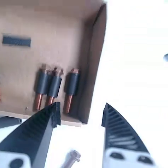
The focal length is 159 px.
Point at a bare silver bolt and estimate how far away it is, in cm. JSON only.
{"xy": [72, 159], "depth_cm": 25.2}
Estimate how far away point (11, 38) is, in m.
0.272
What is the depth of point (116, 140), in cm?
8.8
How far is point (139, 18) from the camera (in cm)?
29.4
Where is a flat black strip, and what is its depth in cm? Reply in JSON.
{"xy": [16, 40], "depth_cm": 27.2}
